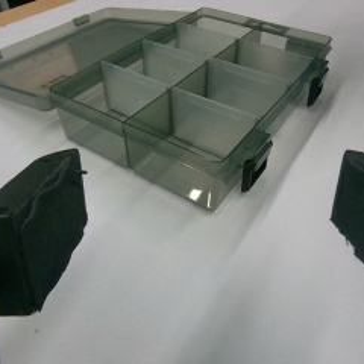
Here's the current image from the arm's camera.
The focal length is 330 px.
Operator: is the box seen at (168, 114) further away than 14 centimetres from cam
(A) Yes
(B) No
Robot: (A)
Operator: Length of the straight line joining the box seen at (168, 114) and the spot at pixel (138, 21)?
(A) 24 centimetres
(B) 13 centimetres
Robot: (A)
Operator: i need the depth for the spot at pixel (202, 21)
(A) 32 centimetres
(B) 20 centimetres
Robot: (A)
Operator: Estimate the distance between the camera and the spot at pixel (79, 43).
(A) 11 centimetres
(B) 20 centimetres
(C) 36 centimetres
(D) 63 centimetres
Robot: (C)
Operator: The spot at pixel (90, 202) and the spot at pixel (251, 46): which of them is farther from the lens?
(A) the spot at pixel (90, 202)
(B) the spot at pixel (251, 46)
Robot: (B)
